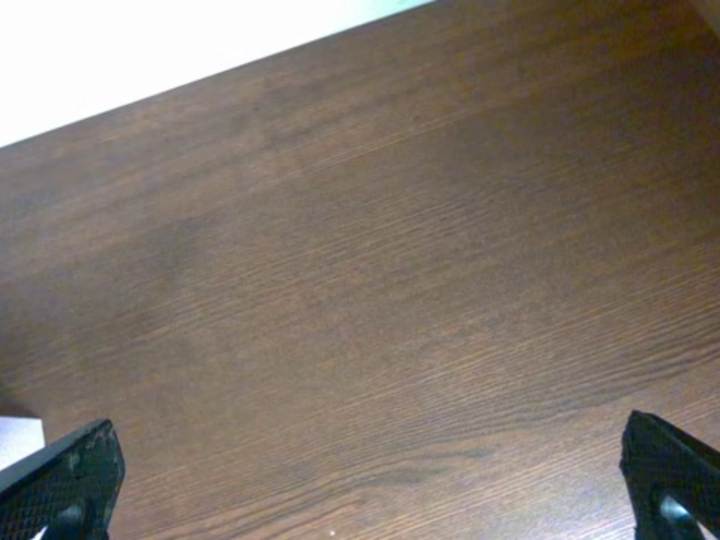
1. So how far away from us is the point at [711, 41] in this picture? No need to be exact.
48 centimeters
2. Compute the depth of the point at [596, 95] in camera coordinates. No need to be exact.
46 centimeters
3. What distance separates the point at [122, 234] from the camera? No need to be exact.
43 centimeters
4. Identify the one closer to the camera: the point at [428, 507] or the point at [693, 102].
the point at [428, 507]
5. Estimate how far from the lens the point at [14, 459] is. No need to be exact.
34 centimeters
